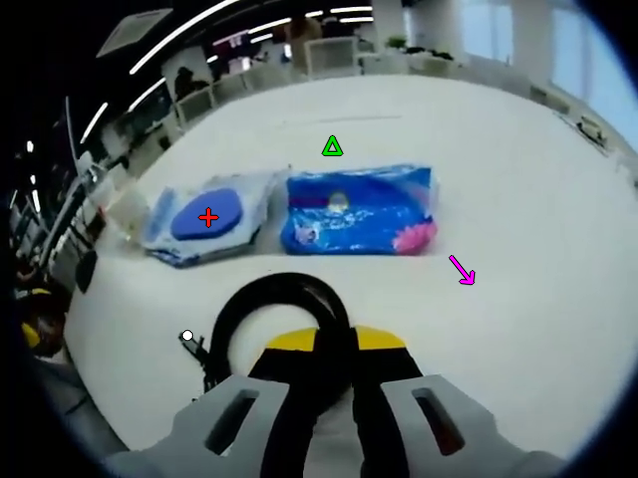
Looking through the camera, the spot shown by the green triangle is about 290 mm away.
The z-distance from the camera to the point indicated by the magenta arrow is 130 mm.
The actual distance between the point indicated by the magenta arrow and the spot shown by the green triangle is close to 252 mm.
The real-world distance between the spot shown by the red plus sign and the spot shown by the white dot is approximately 131 mm.
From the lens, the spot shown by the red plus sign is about 210 mm away.
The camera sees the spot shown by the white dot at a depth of 133 mm.
